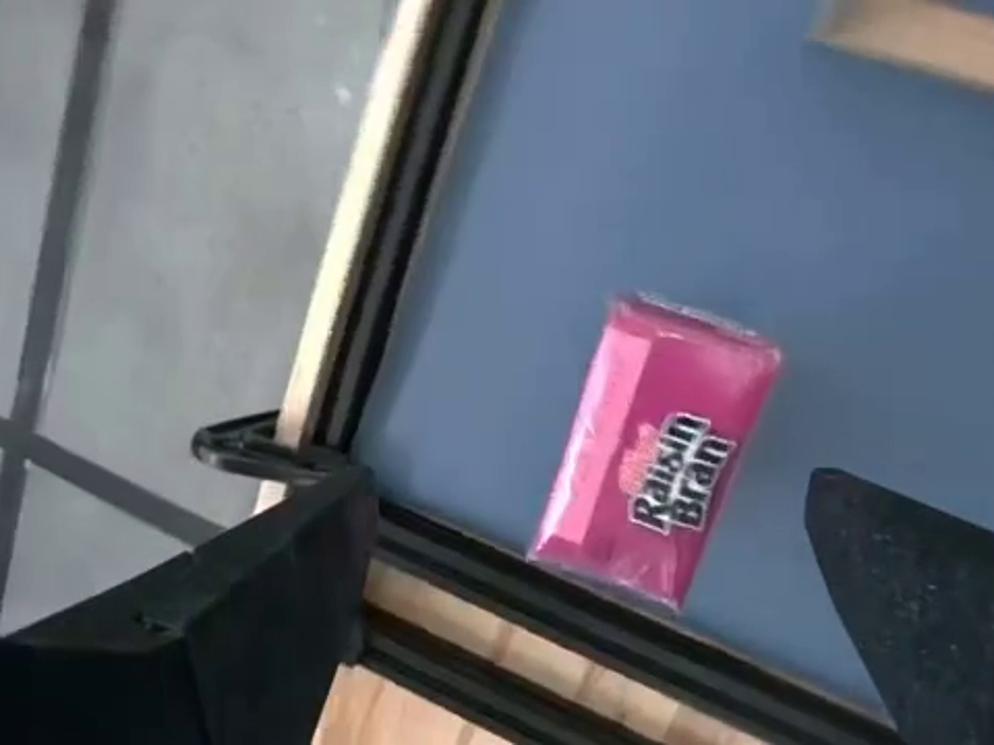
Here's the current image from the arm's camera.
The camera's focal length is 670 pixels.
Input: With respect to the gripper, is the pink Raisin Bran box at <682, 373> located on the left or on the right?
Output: For the pink Raisin Bran box at <682, 373>, it's right.
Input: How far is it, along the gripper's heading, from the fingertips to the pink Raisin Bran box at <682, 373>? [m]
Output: It's 0.051 meters.
